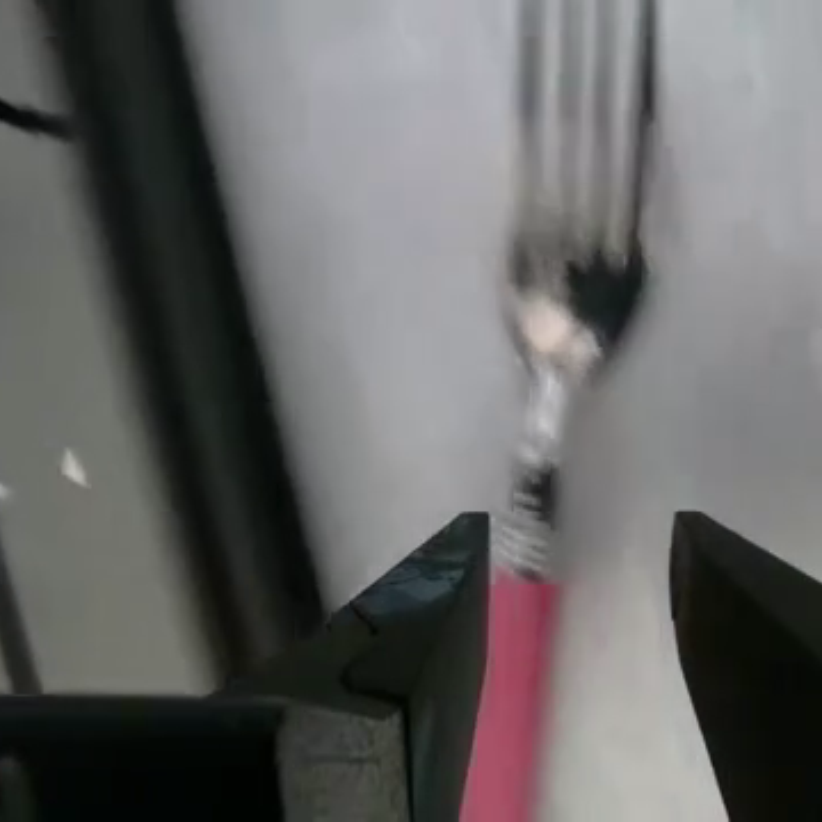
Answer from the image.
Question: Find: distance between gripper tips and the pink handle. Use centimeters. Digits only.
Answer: 2.4

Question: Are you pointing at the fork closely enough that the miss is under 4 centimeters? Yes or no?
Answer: no

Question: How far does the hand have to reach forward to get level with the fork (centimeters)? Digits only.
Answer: 3.2

